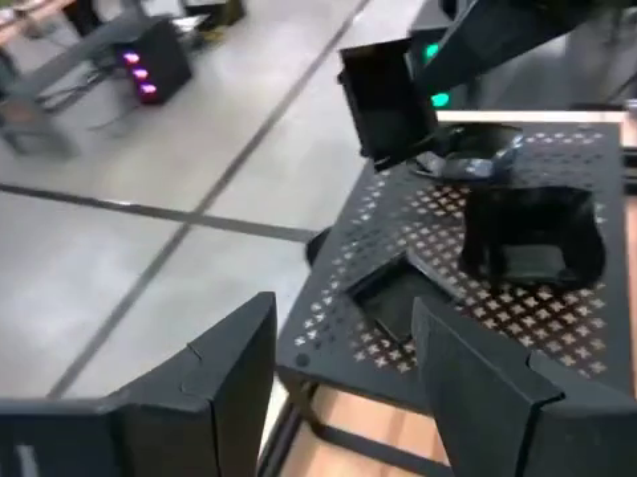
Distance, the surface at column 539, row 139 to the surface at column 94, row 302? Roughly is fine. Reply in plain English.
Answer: The surface at column 94, row 302 lies at a distance from the surface at column 539, row 139 of about 1.9m.
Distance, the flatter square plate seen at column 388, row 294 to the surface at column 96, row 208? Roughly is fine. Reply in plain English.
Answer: The surface at column 96, row 208 lies at a distance from the flatter square plate seen at column 388, row 294 of about 2.5m.
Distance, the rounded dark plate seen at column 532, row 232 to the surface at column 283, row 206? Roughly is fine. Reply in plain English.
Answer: The surface at column 283, row 206 lies at a distance from the rounded dark plate seen at column 532, row 232 of about 1.7m.
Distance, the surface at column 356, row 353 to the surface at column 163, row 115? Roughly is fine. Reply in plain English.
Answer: The surface at column 163, row 115 lies at a distance from the surface at column 356, row 353 of about 3.1m.
